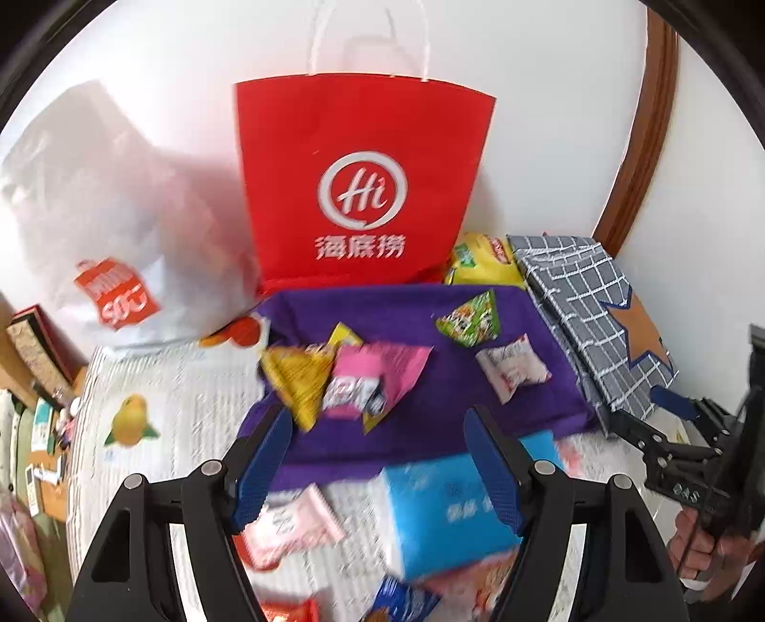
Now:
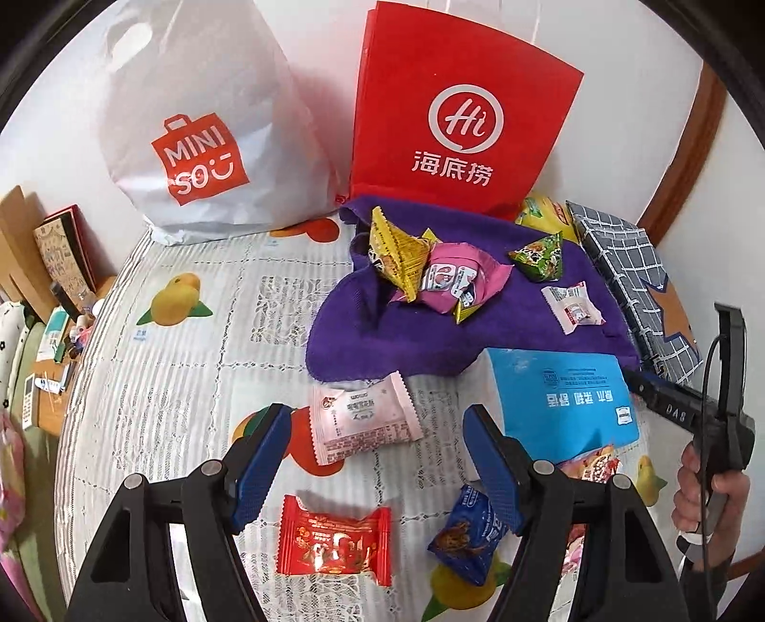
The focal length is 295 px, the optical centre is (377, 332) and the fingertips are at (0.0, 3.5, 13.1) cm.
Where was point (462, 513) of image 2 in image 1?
[384, 599]
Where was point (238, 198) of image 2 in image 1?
[159, 322]
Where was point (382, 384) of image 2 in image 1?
[300, 499]
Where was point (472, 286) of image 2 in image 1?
[376, 395]
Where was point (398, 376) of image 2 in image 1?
[314, 489]
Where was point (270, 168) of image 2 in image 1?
[177, 293]
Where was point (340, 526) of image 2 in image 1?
[282, 610]
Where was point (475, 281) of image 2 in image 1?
[378, 389]
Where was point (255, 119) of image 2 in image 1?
[149, 252]
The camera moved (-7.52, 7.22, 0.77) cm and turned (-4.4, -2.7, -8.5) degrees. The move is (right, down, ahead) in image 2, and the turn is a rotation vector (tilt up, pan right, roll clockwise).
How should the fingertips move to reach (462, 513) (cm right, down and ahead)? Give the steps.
Same point in image 1: (384, 599)
Lens distortion: too large to triangulate
Estimated depth ~ 16.7 cm
Right of the camera ~ 5.8 cm
Down from the camera ~ 12.4 cm
From the fingertips = (right, down, depth) - fingertips = (5.8, 12.4, 16.7) - (0.0, 3.5, 13.1) = (5.8, 8.9, 3.6) cm
If I closed now, would that point be between the fingertips? no
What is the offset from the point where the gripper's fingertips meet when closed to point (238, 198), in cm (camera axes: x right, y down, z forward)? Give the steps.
Same point in image 1: (159, 322)
Lens distortion: too large to triangulate
Estimated depth ~ 25.5 cm
Right of the camera ~ -14.2 cm
Down from the camera ~ -13.7 cm
From the fingertips = (right, down, depth) - fingertips = (-14.2, -13.7, 25.5) - (0.0, 3.5, 13.1) = (-14.2, -17.2, 12.4) cm
If I closed now, would that point be between the fingertips? no
